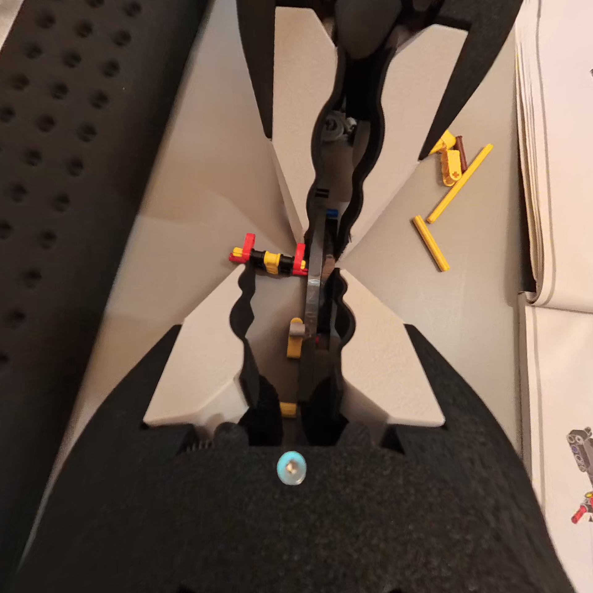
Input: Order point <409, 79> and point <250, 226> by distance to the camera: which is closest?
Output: Point <409, 79>.
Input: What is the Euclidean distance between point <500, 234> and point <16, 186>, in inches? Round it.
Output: Approximately 11 inches.
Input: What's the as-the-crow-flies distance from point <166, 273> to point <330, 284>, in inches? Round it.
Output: Approximately 4 inches.
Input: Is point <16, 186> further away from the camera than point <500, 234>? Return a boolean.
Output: False
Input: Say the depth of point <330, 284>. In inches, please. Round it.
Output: Approximately 6 inches.
